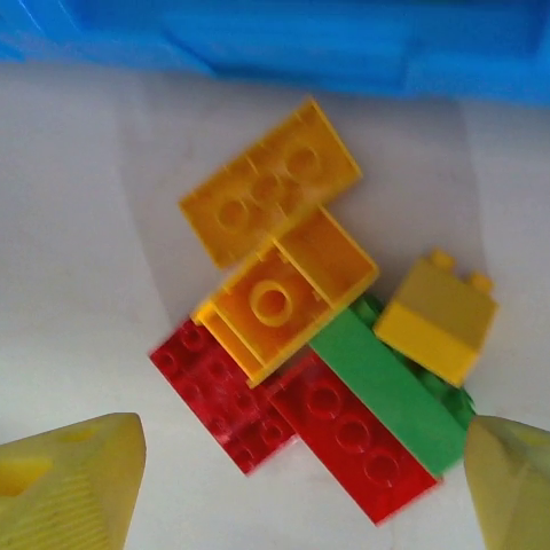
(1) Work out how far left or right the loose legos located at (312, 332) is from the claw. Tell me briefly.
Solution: Looks like 0.2 cm to the right.
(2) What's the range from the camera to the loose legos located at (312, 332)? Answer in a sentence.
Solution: Its depth is about 14.4 cm.
